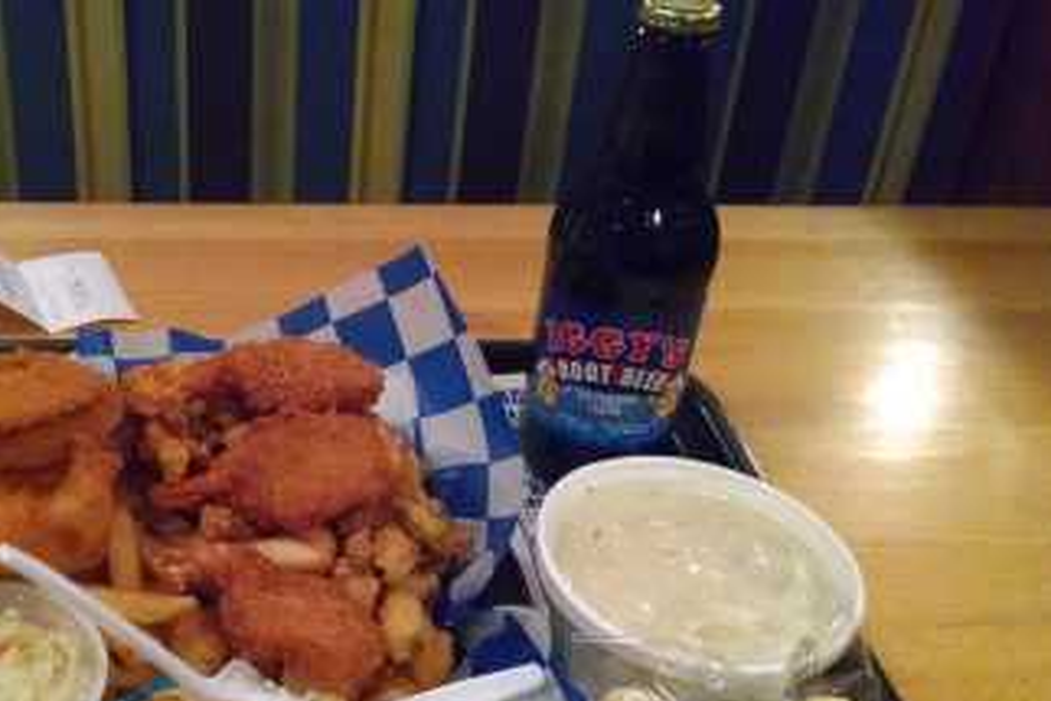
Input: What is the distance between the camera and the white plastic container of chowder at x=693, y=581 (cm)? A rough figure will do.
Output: ~57 centimeters
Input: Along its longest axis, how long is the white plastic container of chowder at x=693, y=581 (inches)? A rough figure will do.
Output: ~4 inches
